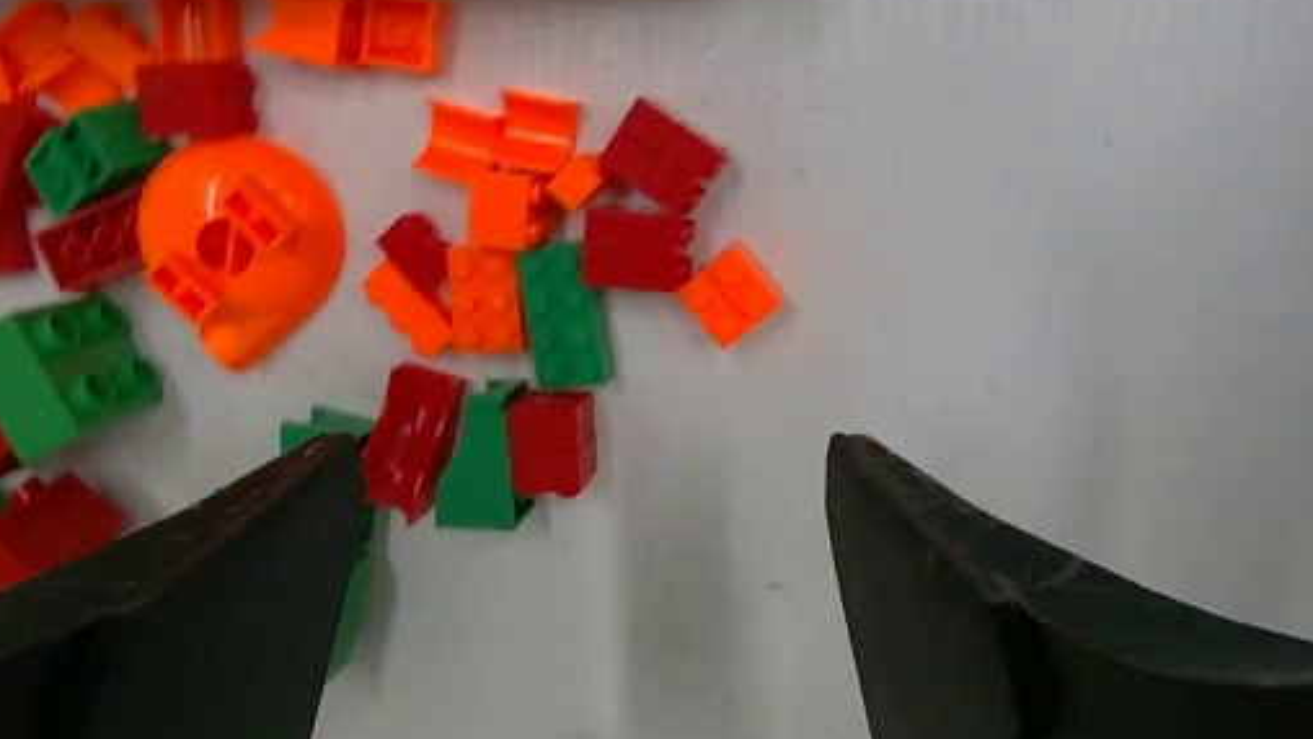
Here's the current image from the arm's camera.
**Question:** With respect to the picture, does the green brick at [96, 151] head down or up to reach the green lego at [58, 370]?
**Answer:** down

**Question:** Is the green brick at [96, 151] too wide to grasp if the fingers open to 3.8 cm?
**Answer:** No.

